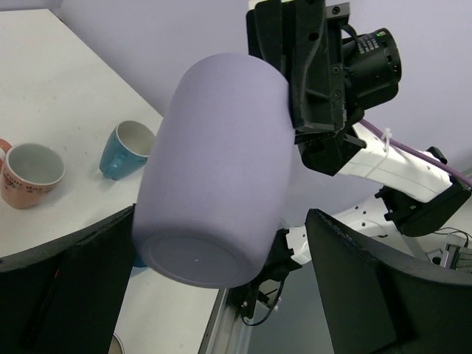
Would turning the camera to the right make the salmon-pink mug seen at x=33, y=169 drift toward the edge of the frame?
Yes.
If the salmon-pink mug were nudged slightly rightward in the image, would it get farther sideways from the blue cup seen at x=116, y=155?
No.
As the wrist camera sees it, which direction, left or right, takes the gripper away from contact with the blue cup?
Right.
